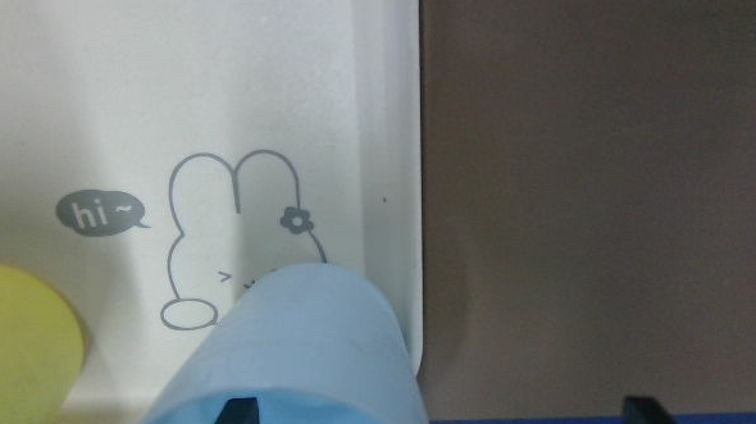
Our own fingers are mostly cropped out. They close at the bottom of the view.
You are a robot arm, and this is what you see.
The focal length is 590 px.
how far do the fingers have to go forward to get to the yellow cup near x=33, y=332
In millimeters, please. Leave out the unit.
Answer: 15
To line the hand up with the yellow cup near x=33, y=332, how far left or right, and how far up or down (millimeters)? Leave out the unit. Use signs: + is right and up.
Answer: (-120, +16)
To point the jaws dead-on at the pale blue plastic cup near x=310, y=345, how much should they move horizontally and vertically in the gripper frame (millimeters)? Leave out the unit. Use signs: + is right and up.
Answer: (-33, +27)
